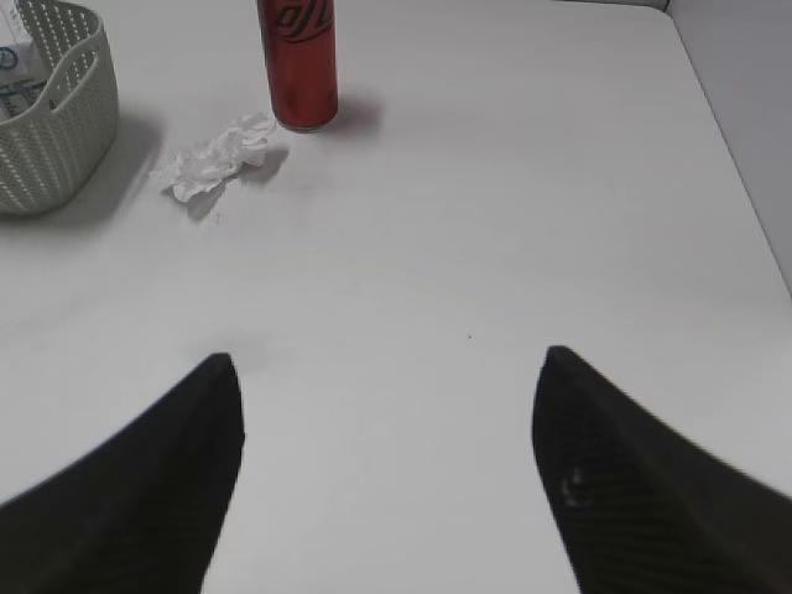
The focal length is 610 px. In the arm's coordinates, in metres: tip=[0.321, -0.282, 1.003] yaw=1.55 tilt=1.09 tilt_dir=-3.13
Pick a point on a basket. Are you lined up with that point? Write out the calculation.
Basket: at (48, 144)
Where the gripper would land if lowered vertically: below the picture
Error right in the picture ≈ -0.215 m
Error up in the picture ≈ 0.249 m
Picture right, in the arm's axes = (cos(yaw), sin(yaw)) = (cos(1.55), sin(1.55)) = (0.021, 1.000)
Picture up, in the arm's axes = (-sin(yaw), cos(yaw)) = (-1.000, 0.021)
Move = error right * picture right + error up * picture up = -0.215 * (0.021, 1.000) + 0.249 * (-1.000, 0.021) = (-0.254, -0.210) m
Goal = tip + move = (0.321, -0.282) + (-0.254, -0.210) = (0.067, -0.492) m
Length of the move = sqrt((-0.254)^2 + (-0.210)^2) = 0.330 m
Lined up (within 0.02 m)? 0.330 >= 0.02, so no
